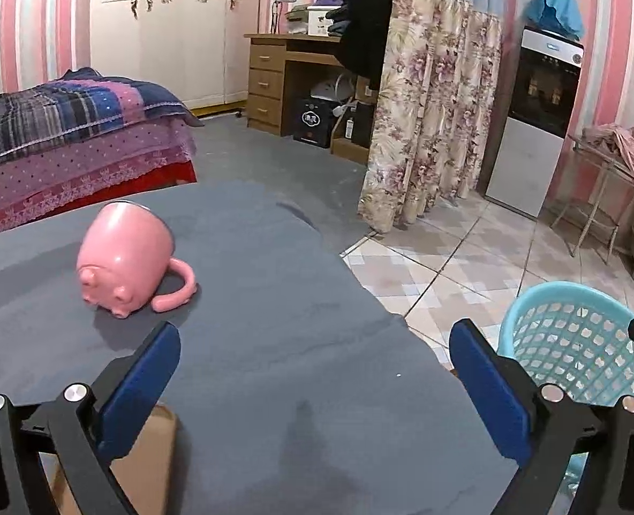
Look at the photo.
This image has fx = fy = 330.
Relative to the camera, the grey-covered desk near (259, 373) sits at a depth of 8.5 inches.
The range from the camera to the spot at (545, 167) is 55.3 inches.
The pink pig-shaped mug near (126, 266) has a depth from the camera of 8.5 inches.
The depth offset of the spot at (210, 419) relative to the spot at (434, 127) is -34.6 inches.
